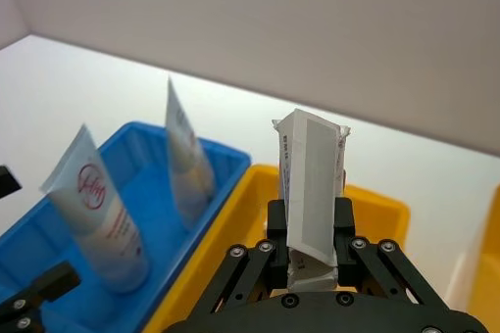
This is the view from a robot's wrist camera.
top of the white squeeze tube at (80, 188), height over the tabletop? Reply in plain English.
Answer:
Measured up from the tabletop, the highest point of the white squeeze tube at (80, 188) is at 17.3cm.
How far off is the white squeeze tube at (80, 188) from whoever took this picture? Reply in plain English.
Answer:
The white squeeze tube at (80, 188) has a depth from the camera of 30.0cm.
